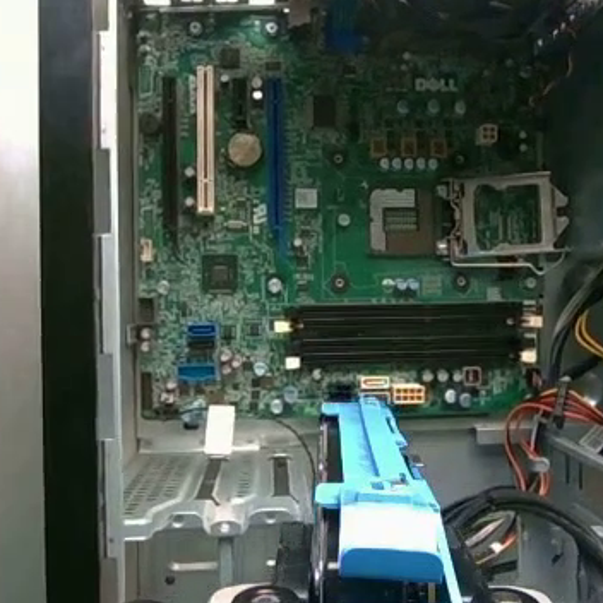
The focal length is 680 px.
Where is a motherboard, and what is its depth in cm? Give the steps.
Position in the image: (343, 225)
Endpoints: (140, 215), (547, 217)
Size in the image = sqrt((547 - 140)^2 + (217 - 215)^2) = 407 px
Physical size ≈ 23.9 cm
Depth = focal length * physical size / size in the image = 680 * 23.9 / 407 = 39.9 cm
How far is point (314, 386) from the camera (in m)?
0.41
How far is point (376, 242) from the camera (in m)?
0.41
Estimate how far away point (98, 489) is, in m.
0.24
